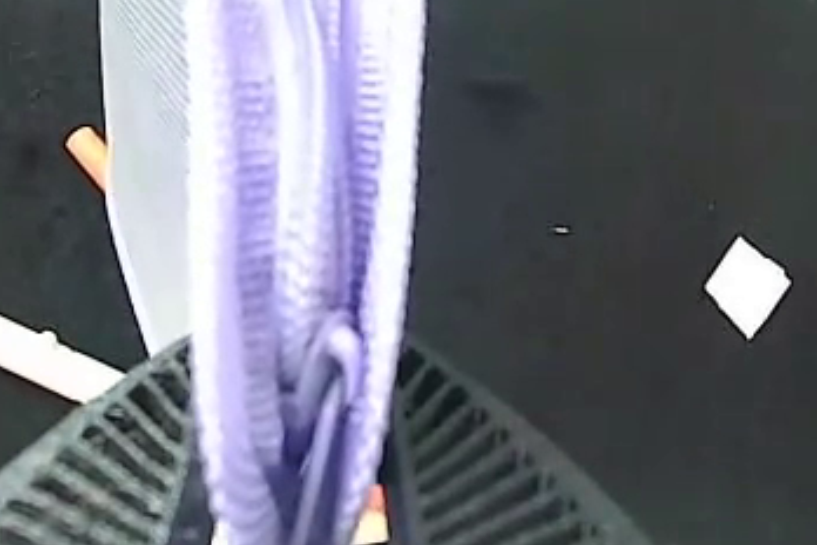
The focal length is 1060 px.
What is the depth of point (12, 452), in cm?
29.0
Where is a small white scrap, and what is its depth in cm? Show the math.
Location: (747, 287)
Endpoints: (724, 316), (767, 257)
Size in pixels = √((767 − 724)² + (316 − 257)²) = 73 px
Physical size ≈ 2.3 cm
Distance from the camera = focal length × physical size / size in pixels = 1060 × 2.3 / 73 = 33.4 cm
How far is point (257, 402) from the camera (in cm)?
10.7
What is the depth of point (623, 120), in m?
0.330
